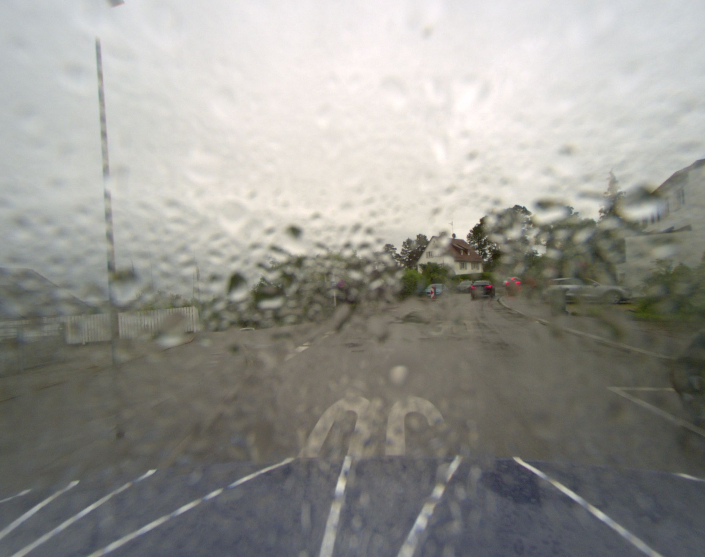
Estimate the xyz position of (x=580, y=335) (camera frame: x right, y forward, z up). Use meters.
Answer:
(6.59, 9.47, -1.65)

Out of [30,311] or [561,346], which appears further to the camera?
[30,311]

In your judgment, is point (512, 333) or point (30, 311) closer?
point (512, 333)

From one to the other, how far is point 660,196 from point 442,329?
80.0ft

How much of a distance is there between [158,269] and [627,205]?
109 feet

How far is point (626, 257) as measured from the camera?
2139 centimetres

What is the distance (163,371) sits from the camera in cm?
703

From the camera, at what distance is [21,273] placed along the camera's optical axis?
17.6 metres

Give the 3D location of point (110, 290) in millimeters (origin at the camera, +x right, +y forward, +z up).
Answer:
(-5103, 6868, -267)

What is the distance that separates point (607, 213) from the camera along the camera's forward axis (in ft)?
92.1

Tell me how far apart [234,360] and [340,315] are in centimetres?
1280

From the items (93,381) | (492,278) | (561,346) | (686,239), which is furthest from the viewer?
(492,278)

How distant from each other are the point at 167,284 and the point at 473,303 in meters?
20.8

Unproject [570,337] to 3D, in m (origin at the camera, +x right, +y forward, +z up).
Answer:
(6.20, 9.33, -1.68)

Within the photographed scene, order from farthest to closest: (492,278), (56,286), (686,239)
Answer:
(492,278)
(686,239)
(56,286)

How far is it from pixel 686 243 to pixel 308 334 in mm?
23415

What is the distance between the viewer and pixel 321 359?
7775mm

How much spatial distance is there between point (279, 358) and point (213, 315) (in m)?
20.2

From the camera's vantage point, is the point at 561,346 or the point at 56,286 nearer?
the point at 561,346

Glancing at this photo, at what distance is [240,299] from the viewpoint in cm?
7558

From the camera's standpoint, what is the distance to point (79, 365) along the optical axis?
8.68 metres

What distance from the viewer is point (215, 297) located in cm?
2924

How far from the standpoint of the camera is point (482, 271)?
6835 centimetres
